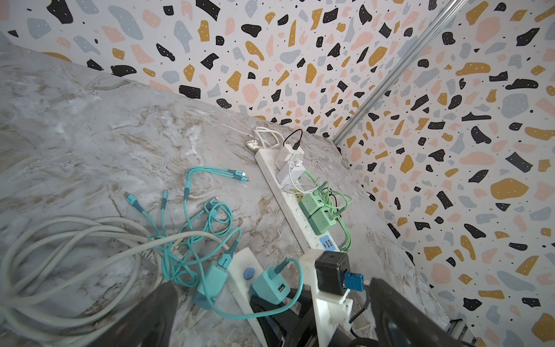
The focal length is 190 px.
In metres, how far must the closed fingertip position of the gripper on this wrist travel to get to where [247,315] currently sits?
0.20

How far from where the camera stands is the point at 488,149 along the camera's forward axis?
57.2cm

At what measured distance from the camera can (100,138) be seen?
33.1 centimetres

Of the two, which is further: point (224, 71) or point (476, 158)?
point (476, 158)

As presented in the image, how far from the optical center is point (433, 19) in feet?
2.13

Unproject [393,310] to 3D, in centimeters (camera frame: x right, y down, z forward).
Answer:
(4.6, 4.7, 7.4)

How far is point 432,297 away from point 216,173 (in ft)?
2.30

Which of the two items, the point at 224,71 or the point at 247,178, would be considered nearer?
the point at 247,178

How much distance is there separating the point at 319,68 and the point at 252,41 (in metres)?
0.24

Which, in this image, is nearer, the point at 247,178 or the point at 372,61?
the point at 247,178

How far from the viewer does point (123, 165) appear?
324 mm

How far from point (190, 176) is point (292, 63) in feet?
1.46

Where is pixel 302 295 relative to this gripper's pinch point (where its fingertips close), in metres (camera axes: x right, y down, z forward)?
(0.037, 0.091, 0.158)

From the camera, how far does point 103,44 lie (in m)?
0.41

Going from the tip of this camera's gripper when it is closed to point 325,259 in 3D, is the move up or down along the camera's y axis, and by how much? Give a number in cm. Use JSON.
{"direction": "down", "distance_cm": 2.5}

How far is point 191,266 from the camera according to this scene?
0.29 m

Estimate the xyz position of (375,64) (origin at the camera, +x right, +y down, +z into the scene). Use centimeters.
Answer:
(36.7, -39.2, 69.9)

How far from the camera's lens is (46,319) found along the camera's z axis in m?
0.19

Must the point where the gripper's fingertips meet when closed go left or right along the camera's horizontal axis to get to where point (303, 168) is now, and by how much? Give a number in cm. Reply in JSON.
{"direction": "right", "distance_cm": 6.8}

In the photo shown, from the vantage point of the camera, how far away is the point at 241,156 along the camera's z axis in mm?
496

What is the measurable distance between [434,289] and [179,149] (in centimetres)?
87.2

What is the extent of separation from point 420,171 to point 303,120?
18.00 inches

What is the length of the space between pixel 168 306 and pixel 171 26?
1.742 feet

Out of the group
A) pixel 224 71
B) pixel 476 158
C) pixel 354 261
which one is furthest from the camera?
pixel 476 158

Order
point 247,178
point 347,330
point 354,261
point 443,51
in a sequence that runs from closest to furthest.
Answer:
1. point 347,330
2. point 247,178
3. point 354,261
4. point 443,51

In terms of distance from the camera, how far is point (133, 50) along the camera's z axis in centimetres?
43.1

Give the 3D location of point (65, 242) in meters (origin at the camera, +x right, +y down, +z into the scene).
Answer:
(-0.249, 0.069, 0.231)
